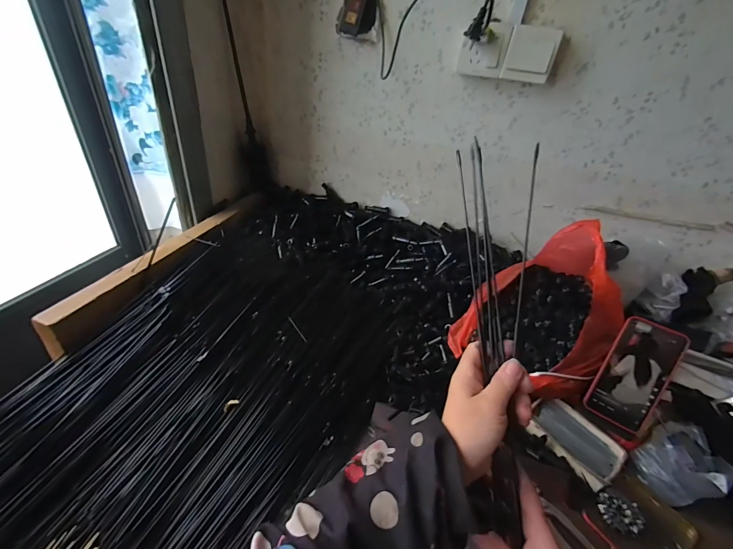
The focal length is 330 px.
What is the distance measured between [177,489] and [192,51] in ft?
2.580

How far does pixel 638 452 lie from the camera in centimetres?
51.7

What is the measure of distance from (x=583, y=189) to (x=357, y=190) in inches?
20.98

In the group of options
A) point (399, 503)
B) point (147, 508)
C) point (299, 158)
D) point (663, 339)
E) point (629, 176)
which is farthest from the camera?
point (299, 158)

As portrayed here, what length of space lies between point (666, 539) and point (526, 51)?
785 mm

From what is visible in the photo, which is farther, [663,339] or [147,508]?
[663,339]

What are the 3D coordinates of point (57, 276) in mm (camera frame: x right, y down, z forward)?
(-774, 6, 809)

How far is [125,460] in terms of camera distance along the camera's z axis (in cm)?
40.9

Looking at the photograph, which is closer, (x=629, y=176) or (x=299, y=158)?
(x=629, y=176)

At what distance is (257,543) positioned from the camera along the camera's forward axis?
254mm

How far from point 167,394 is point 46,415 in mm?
135

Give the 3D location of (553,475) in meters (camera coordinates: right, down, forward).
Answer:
(0.265, 0.289, 0.487)

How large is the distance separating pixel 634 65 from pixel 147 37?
88.4 centimetres

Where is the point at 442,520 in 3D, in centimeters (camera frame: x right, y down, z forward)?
(5.9, 19.3, 26.5)

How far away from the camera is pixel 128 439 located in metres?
0.429

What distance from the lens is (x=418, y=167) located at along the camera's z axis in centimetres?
83.8

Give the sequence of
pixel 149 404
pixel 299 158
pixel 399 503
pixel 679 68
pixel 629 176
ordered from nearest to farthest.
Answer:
pixel 399 503, pixel 149 404, pixel 679 68, pixel 629 176, pixel 299 158

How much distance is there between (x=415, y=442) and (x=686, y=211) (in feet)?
2.679

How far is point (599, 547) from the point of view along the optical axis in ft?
1.436

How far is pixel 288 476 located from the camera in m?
0.452

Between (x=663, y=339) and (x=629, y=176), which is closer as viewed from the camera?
(x=663, y=339)

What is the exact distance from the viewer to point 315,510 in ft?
0.894

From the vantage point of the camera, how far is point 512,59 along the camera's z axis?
25.23 inches
